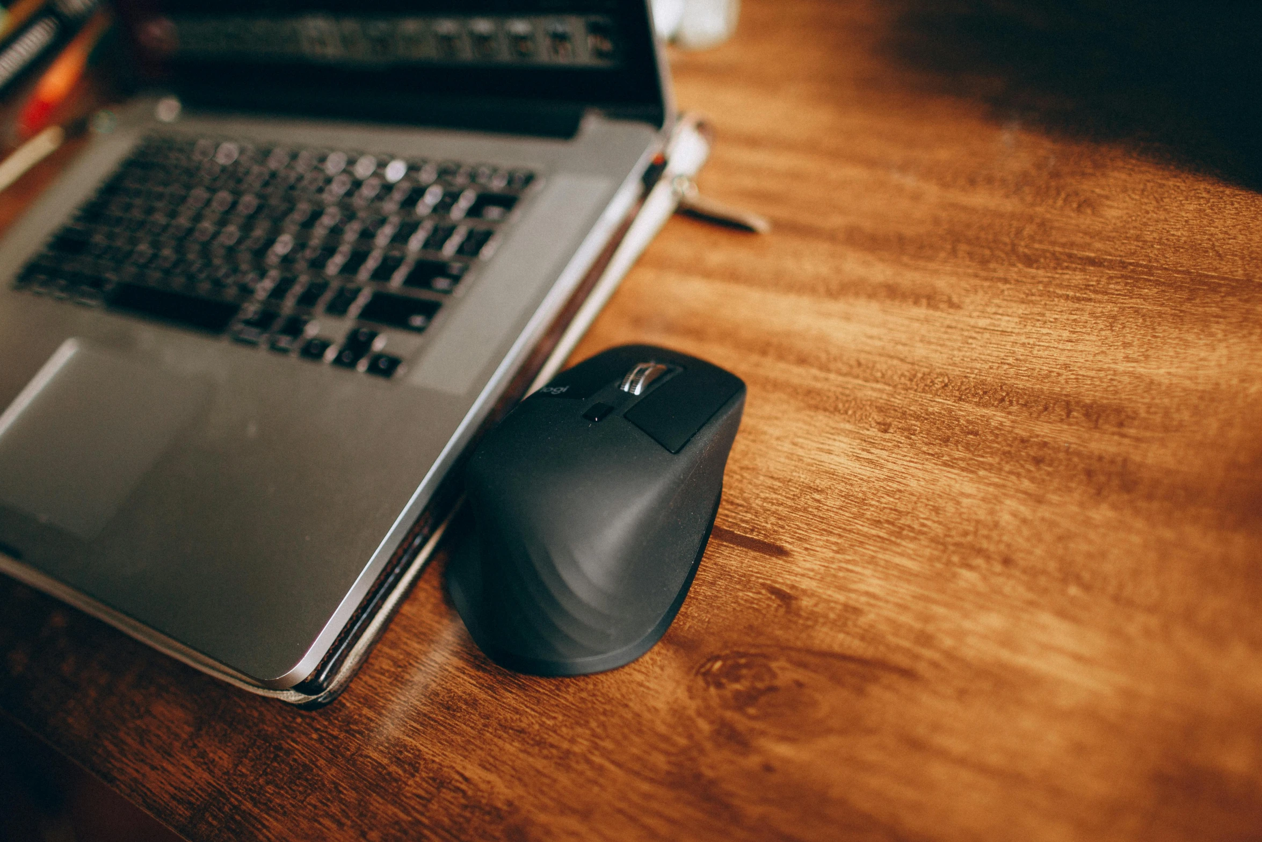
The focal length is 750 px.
The physical width of the black wireless mouse at (593, 509) comes out to 7.3 cm.
In terms of distance to the camera, between the laptop keyboard at (280, 243) and the mouse right click button at (683, 405) the larger belongs to the laptop keyboard.
The longest side of the black wireless mouse at (593, 509) is approximately 10.6 cm.
